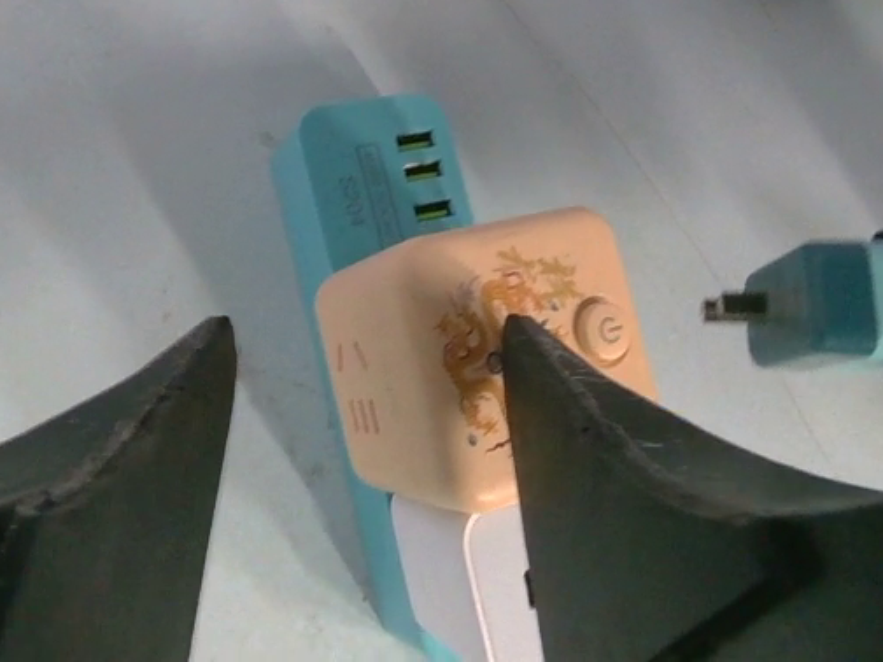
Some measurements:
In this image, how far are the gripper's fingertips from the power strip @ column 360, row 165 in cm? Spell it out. eight centimetres
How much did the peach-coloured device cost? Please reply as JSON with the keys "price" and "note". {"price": null, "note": "The photo can't show what it cost."}
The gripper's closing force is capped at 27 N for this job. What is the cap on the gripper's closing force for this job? 27 N
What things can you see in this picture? Teal power strip, peach device with a dragon design, teal plug, dark gripper fingers
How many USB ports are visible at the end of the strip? Three
